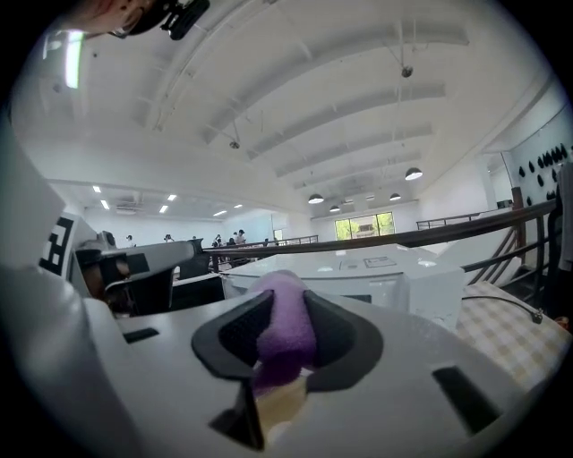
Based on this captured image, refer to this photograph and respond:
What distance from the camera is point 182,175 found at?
2.48 metres

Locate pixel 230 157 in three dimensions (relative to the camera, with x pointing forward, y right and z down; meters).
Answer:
(3.411, -1.620, -1.902)

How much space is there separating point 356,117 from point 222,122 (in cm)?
308.3

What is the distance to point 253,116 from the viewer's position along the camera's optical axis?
2.41 metres

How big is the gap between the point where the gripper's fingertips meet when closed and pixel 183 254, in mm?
108

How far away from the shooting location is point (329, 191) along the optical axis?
6.17 meters

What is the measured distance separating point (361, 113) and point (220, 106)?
3053 millimetres

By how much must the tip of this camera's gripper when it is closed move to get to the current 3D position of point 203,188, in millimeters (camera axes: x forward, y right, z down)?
(2794, -2033, -948)

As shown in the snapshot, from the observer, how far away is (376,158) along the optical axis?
13.328 feet

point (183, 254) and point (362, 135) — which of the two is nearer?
point (183, 254)

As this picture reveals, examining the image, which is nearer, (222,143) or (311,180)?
(222,143)

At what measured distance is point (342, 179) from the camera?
5437 millimetres

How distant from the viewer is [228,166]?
349.5 cm

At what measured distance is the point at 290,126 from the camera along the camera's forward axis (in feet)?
9.50

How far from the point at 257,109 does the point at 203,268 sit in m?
3.02

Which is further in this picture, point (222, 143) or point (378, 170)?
point (378, 170)

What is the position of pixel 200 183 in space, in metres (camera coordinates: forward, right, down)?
(2.849, -2.093, -0.998)

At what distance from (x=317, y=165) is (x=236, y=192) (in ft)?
9.72

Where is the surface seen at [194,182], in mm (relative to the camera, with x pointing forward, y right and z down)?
(2723, -2188, -1015)

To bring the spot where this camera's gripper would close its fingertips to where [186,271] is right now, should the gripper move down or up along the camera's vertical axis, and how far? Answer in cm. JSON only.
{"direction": "down", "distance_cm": 46.2}

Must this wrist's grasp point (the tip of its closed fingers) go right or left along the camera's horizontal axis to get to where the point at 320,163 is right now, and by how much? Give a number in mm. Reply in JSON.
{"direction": "right", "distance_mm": 1111}

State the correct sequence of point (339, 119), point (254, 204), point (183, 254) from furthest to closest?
1. point (254, 204)
2. point (339, 119)
3. point (183, 254)

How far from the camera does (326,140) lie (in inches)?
137.61

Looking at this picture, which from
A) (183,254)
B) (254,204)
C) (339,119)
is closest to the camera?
(183,254)

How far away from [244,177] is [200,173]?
1.38 meters

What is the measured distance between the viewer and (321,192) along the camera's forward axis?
20.482 feet

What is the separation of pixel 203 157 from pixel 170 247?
3825mm
